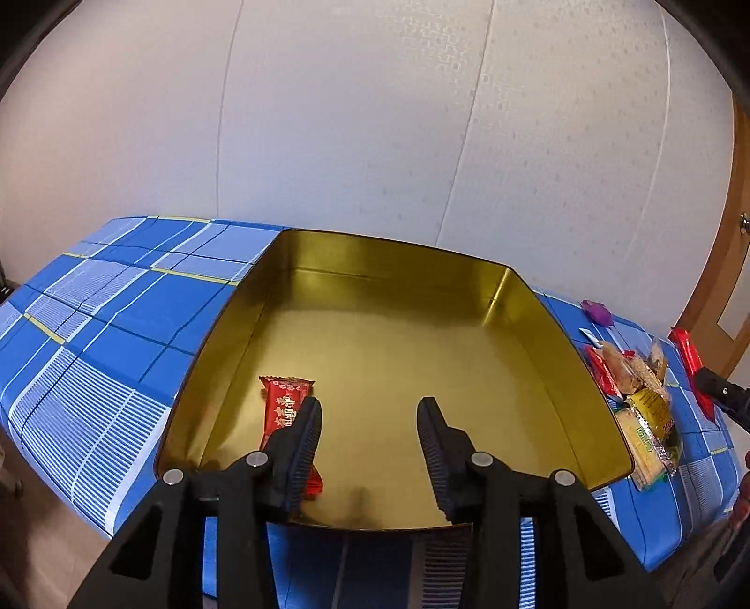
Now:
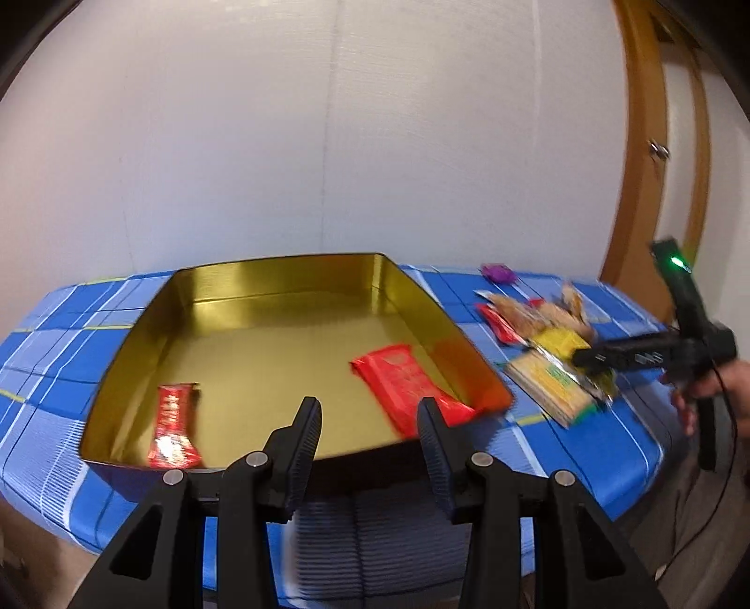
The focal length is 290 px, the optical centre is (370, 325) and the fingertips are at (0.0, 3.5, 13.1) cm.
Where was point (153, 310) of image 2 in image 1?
[257, 273]
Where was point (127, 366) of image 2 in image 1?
[222, 342]
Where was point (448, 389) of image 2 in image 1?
[563, 434]
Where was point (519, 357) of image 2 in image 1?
[617, 412]
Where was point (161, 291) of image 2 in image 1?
[266, 251]
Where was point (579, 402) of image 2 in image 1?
[655, 468]
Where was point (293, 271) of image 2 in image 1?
[414, 261]
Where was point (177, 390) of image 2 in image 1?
[294, 390]
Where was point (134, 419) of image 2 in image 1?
[219, 408]
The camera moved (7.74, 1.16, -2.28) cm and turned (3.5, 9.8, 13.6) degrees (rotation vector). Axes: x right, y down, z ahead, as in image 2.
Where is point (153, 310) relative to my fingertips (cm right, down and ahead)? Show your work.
Match in image 1: (257, 273)
Lens distortion: too large to triangulate
Estimated depth ≈ 23.2 cm
Right of the camera ≈ -21.9 cm
Down from the camera ≈ -1.4 cm
From the fingertips = (right, down, depth) - fingertips = (-21.9, -1.4, 23.2) - (0.0, 3.5, 13.1) = (-21.9, -4.9, 10.1) cm
Between the fingers? no
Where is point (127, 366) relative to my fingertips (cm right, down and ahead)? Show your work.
Match in image 1: (222, 342)
Lens distortion: too large to triangulate
Estimated depth ≈ 17.3 cm
Right of the camera ≈ -19.8 cm
Down from the camera ≈ 3.3 cm
From the fingertips = (right, down, depth) - fingertips = (-19.8, 3.3, 17.3) - (0.0, 3.5, 13.1) = (-19.8, -0.2, 4.2) cm
Between the fingers? no
